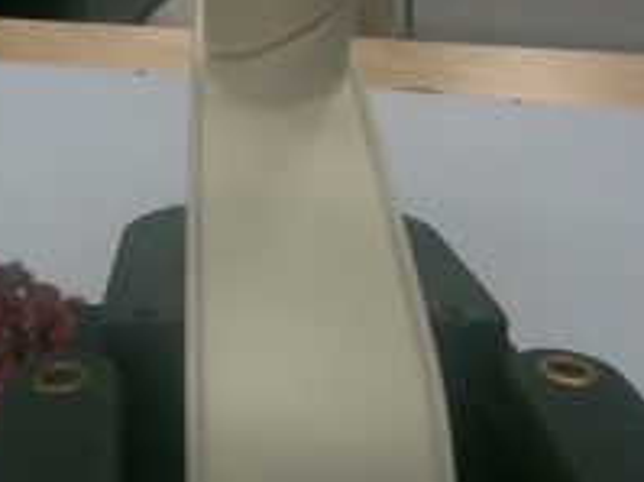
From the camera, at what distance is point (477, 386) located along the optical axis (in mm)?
83

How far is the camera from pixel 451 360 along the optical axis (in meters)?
0.083

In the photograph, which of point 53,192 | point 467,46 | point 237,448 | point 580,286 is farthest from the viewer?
point 467,46

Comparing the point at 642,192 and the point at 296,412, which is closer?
the point at 296,412

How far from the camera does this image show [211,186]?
86 millimetres

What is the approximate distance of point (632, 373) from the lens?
23.9 cm

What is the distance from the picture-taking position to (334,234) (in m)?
0.082

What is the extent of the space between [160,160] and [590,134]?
200 mm

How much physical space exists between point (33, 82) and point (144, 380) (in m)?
0.359

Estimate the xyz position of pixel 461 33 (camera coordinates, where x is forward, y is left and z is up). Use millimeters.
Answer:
(1484, -271, 414)

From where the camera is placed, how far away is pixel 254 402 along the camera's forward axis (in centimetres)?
6.7

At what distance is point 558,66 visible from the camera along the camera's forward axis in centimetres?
42.9

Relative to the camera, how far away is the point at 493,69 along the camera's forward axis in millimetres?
427

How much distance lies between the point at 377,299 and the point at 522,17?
4.848 ft

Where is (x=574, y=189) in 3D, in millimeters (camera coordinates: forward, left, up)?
(314, -104, 21)

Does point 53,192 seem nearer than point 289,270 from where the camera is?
No

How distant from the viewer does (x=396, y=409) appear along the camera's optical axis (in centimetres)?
6.9

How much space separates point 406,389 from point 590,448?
0.66 inches

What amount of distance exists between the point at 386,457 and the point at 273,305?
0.019 m

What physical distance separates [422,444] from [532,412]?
1.1 cm

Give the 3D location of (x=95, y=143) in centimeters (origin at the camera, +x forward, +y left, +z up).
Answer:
(33.8, 11.2, 4.8)

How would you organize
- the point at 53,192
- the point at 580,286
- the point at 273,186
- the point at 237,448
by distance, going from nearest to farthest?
the point at 237,448, the point at 273,186, the point at 580,286, the point at 53,192
